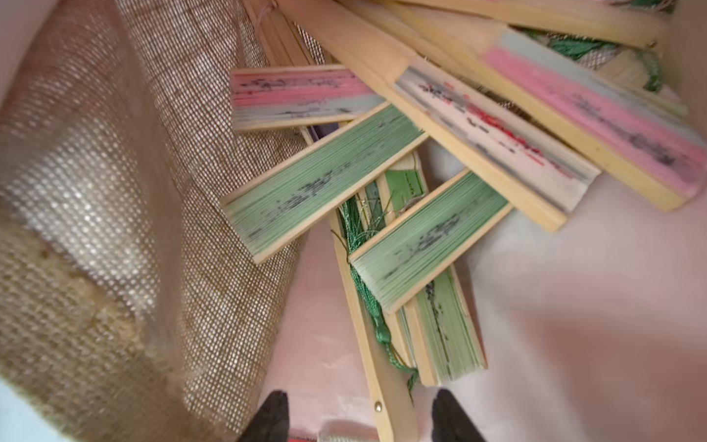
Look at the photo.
For this image, is the surface at (495,26) less than 40 cm away from the camera? Yes or no?
Answer:
yes
Say the depth of the surface at (427,57).
Answer:
about 18.0 cm
Work out how far the surface at (342,65) is from the camera's viewpoint.
Answer:
about 19.2 cm
From this vantage point, how far off is the surface at (382,128)?
Answer:
about 17.5 cm
